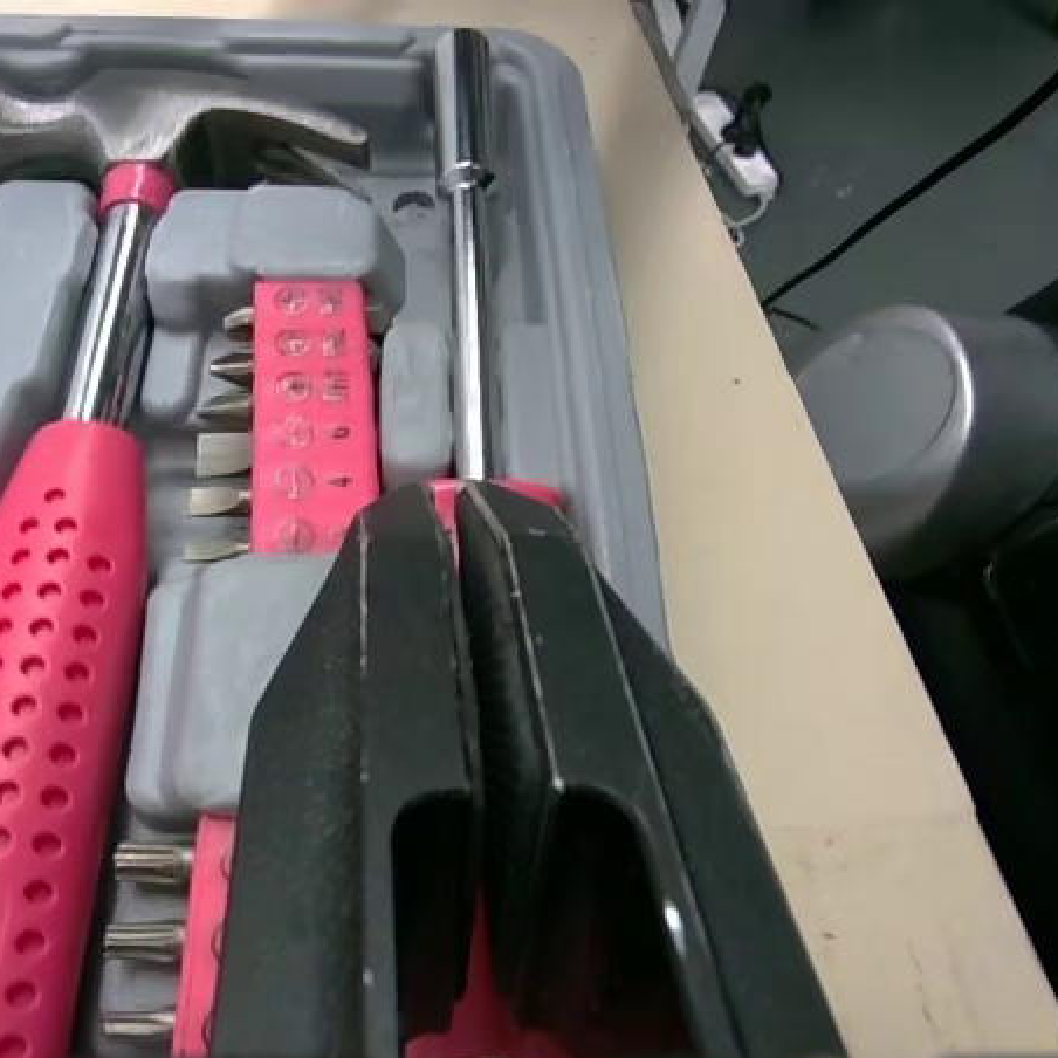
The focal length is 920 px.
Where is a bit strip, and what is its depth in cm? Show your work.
Position in the image: (300, 399)
Edge pixels: (251, 415), (378, 415)
Size in pixels = 378 - 251 = 127 px
Real size ≈ 1.6 cm
Distance from the camera = focal length * real size / size in pixels = 920 * 1.6 / 127 = 11.6 cm
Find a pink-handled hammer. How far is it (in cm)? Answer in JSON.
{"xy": [24, 703], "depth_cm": 9.9}
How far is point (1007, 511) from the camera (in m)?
0.286
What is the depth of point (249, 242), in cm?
13.7
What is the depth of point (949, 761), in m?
0.125
